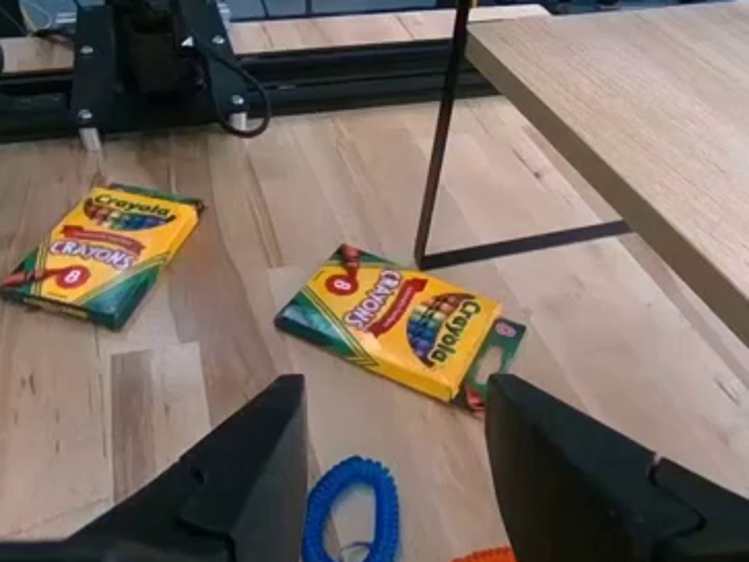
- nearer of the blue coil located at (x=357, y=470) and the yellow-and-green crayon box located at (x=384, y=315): The blue coil
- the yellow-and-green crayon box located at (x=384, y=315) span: 113 mm
